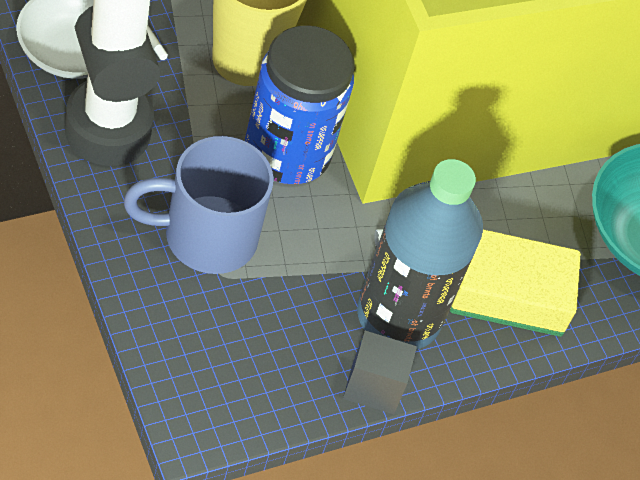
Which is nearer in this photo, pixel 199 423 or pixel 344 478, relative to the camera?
pixel 199 423

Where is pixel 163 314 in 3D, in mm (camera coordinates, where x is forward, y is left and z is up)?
(1355, 120, -57)

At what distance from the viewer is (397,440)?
2343 mm

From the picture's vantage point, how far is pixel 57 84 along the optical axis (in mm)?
1458

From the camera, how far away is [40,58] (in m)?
1.461

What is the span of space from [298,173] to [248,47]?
11.2cm

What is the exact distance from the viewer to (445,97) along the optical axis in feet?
4.425

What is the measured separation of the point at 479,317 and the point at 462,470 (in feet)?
3.183

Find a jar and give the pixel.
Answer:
[301, 102]

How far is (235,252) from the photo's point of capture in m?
1.363

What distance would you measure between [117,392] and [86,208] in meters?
0.947

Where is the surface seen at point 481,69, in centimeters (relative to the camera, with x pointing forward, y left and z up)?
(133.2, -12.2, 12.9)

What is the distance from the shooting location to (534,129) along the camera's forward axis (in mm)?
1434

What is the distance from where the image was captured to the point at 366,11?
135.5cm

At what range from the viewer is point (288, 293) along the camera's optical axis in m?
1.384

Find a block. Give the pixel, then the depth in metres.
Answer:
[379, 372], 1.301 metres

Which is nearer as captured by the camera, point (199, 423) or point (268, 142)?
point (199, 423)

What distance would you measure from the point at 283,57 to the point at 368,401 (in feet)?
0.890

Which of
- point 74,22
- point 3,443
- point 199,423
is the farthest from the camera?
point 3,443
